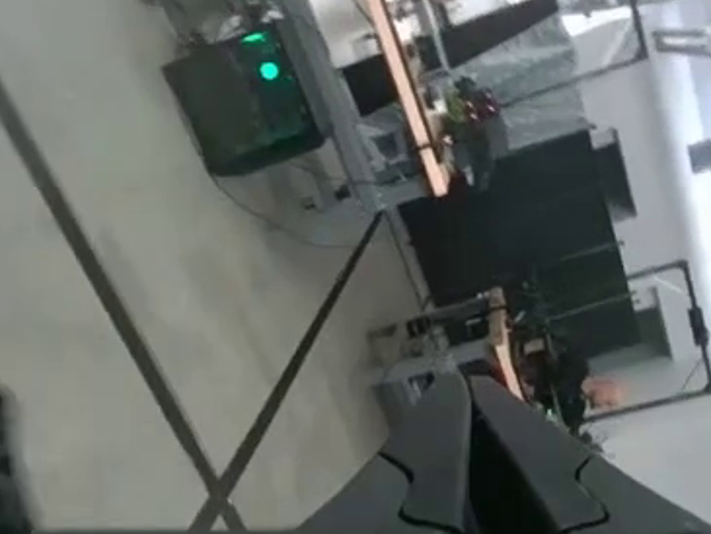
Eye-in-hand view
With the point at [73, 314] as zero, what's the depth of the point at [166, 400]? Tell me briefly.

0.26 meters more distance.

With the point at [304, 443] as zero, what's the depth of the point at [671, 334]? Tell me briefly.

0.83 meters more distance.

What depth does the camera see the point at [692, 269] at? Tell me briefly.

About 3.56 meters from the camera.

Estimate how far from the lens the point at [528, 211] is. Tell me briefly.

Estimated at 3.81 meters.

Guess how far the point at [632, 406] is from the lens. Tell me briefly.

Approximately 3.57 meters.

